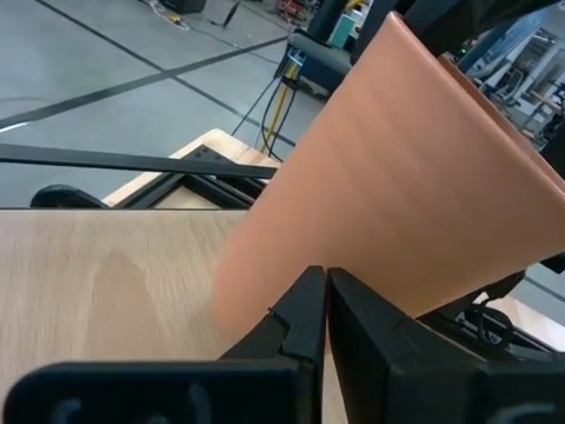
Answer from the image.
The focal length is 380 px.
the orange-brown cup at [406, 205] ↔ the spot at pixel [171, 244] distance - 136 millimetres.
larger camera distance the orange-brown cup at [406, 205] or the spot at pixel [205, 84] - The spot at pixel [205, 84].
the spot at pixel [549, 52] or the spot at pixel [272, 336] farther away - The spot at pixel [549, 52].
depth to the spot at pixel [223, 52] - 3327 millimetres.
